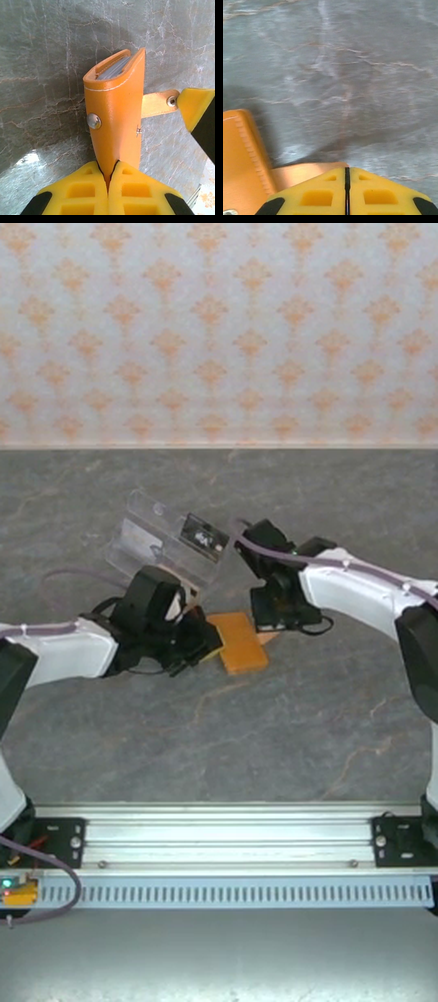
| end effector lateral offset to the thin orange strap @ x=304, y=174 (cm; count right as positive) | -2.7 |
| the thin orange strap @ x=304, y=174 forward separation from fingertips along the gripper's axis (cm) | 1.9 |
